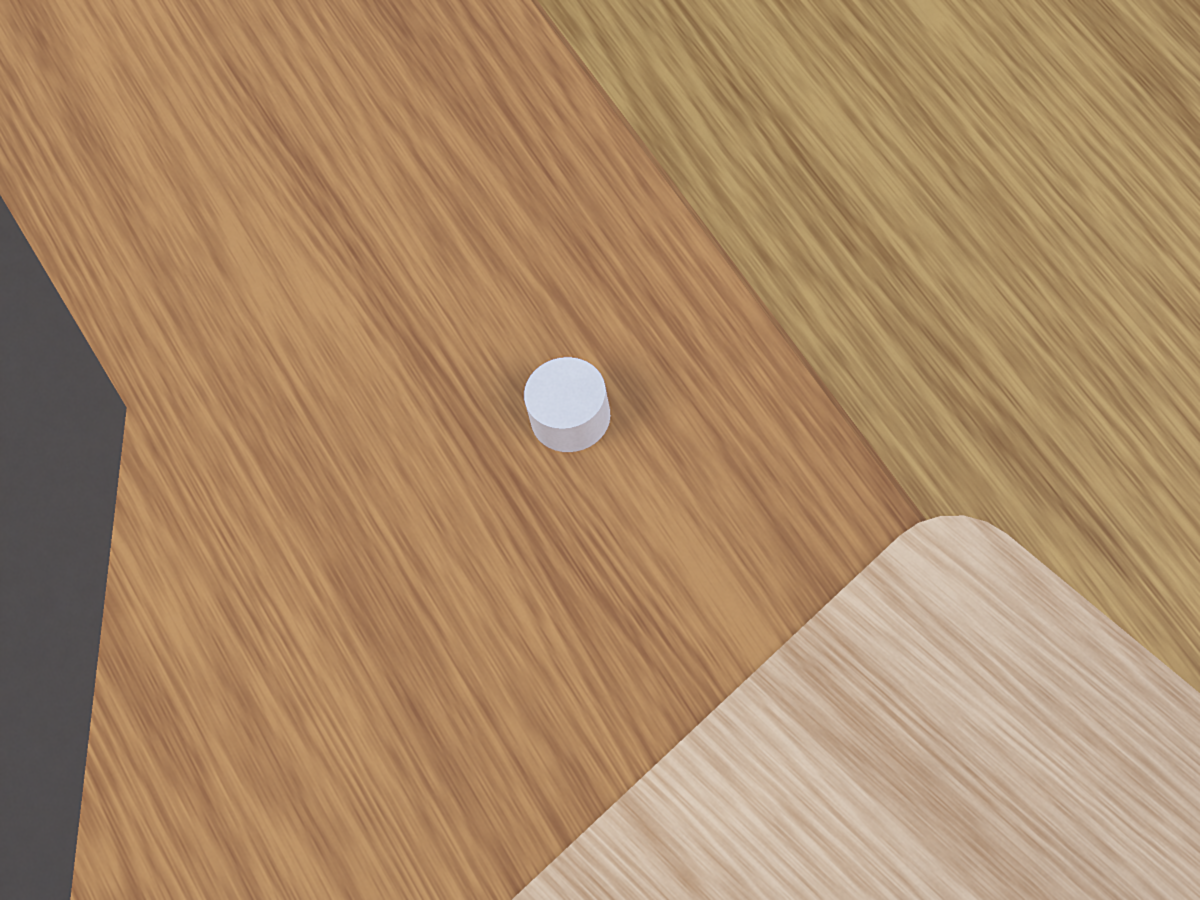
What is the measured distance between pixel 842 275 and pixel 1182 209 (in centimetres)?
23.0

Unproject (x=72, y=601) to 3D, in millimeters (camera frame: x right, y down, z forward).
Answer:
(-83, 24, 348)

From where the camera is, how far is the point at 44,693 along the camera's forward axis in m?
0.334

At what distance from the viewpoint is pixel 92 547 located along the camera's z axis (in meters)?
0.359

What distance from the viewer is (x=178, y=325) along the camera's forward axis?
1.811ft

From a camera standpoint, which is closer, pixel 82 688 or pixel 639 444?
pixel 82 688

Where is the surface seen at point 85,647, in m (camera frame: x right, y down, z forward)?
(-0.082, 0.031, 0.353)

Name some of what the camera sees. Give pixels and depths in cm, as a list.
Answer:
- cap (567, 404): 51.6 cm

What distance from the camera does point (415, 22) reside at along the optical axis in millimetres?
590

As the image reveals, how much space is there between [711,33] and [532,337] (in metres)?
1.086

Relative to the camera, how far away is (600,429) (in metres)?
0.521

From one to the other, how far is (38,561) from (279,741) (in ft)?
0.558

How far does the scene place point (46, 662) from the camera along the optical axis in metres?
0.335

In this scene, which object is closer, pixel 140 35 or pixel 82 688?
pixel 82 688

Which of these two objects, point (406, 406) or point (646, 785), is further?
point (406, 406)

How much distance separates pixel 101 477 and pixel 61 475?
2.0 cm

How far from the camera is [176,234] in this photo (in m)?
0.565

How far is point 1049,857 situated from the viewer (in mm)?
465
